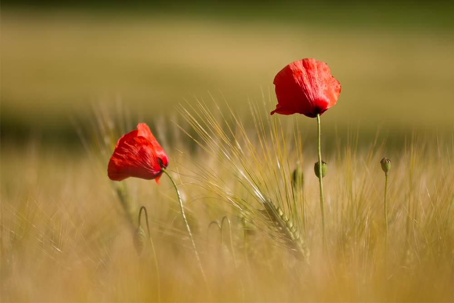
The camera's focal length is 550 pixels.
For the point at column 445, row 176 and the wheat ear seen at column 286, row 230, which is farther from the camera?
point at column 445, row 176

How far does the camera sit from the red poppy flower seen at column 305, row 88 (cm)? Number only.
48.8

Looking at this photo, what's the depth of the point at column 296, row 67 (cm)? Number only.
48.4

